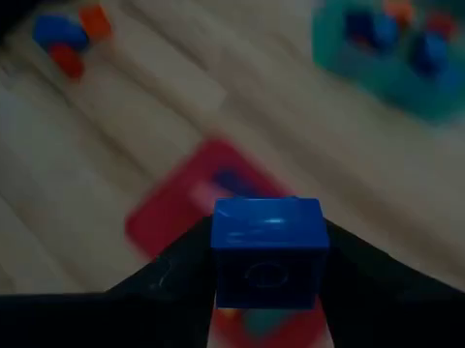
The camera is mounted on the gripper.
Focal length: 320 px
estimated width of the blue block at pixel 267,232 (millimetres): 29
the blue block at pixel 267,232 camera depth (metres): 0.083
